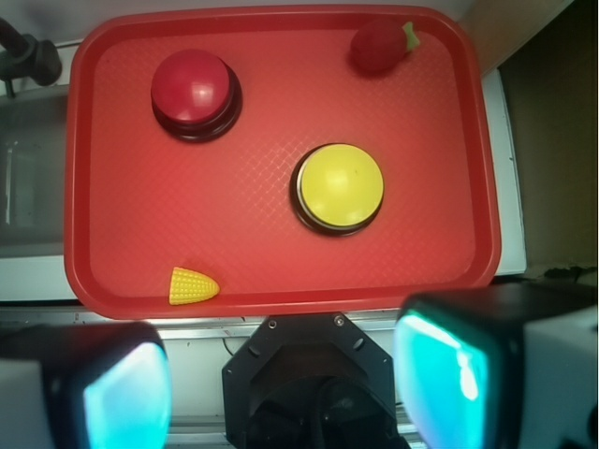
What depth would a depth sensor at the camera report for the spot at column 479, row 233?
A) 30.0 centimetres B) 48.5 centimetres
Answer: A)
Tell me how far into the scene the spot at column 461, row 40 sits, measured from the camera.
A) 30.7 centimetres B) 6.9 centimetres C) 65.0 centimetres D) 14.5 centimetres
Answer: A)
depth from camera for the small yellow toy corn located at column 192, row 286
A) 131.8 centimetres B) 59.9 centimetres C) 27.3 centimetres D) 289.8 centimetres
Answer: C)
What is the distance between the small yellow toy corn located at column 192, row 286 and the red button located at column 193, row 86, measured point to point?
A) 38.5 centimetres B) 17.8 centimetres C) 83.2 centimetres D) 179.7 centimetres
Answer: B)
